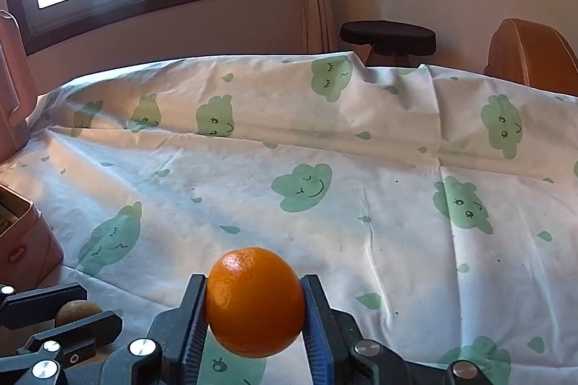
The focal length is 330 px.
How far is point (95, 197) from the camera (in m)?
0.27
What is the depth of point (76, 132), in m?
0.37
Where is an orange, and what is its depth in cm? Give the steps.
Position in the image: (254, 299)
Edge pixels: (206, 302), (304, 302)
Size in pixels = 304 - 206 = 98 px
Actual size ≈ 3.2 cm
Distance = focal length * actual size / size in pixels = 330 * 3.2 / 98 = 10.8 cm
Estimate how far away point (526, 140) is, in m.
0.23
